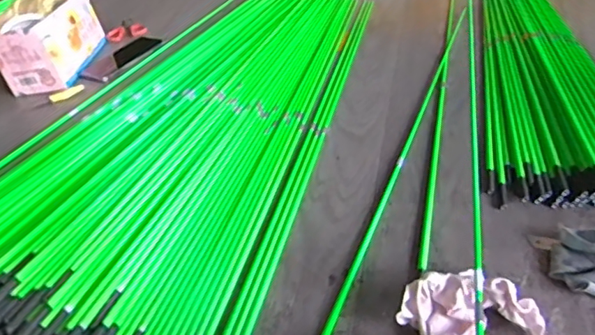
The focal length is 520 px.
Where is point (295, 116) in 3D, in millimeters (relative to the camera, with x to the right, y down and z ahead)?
(-1, -78, 809)

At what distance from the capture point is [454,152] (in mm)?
665

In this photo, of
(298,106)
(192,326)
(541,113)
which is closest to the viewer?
(192,326)

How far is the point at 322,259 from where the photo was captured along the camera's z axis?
1.950ft

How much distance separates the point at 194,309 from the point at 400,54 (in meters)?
0.539

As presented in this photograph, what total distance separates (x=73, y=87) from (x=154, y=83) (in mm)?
173

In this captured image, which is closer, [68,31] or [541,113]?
[541,113]

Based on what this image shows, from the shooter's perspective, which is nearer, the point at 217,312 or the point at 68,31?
the point at 217,312

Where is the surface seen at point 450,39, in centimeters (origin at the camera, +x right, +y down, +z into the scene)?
(25.4, -21.3, 83.7)

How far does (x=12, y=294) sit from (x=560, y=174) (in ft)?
1.974

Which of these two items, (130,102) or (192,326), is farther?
(130,102)

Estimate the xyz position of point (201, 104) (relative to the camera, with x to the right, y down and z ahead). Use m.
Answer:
(-0.149, -0.101, 0.845)

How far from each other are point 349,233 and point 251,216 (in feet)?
0.436

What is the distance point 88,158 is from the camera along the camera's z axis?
0.808 meters

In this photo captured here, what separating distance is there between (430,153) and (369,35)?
0.344m

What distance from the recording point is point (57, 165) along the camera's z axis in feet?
2.603

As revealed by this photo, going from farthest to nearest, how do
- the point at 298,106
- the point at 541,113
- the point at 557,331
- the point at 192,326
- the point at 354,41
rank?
the point at 354,41
the point at 298,106
the point at 541,113
the point at 192,326
the point at 557,331

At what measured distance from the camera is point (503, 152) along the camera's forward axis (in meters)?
0.634

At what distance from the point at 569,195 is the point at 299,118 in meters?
0.401

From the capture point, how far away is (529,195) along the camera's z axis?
0.587 meters

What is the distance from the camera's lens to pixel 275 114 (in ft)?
2.710

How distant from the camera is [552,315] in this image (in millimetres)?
476

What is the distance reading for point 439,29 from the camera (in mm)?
927
